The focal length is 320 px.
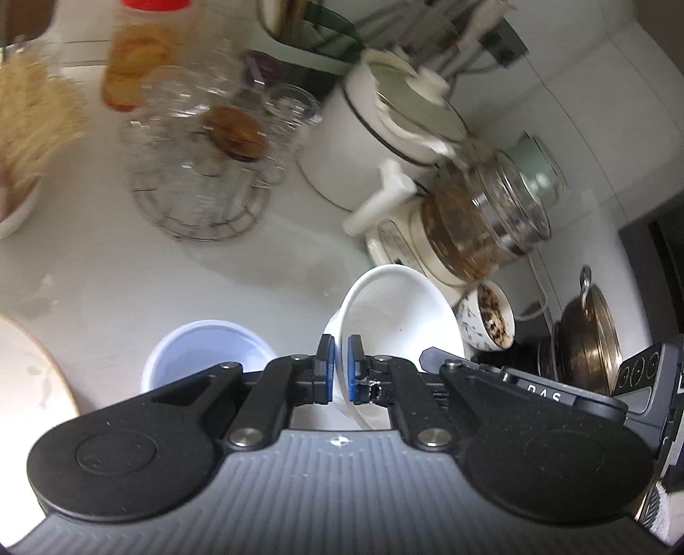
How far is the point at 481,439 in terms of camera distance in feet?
0.182

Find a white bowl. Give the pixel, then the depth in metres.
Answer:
(398, 316), 0.218 metres

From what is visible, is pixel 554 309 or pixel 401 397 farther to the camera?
pixel 554 309

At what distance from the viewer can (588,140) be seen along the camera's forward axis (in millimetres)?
646

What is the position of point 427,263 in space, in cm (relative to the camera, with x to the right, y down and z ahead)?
(12.3, -0.7, 45.1)

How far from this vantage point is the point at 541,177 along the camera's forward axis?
36.0 centimetres

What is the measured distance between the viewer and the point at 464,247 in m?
0.414

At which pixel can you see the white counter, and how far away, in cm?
[128,273], 24.9 cm

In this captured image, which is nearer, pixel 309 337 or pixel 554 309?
pixel 309 337

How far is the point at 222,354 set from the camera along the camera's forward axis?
26.8 centimetres

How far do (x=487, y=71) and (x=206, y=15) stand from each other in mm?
647

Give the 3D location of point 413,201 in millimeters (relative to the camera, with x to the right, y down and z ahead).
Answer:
(118, -110, 511)

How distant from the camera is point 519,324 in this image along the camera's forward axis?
0.639m

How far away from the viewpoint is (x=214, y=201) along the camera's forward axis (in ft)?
0.852

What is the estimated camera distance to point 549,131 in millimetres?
735

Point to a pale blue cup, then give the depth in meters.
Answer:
(205,350), 0.255 meters

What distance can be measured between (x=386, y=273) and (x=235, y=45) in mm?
294

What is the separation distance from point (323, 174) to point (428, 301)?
0.261 metres

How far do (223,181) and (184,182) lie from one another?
34mm

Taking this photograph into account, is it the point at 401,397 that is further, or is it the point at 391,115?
the point at 391,115
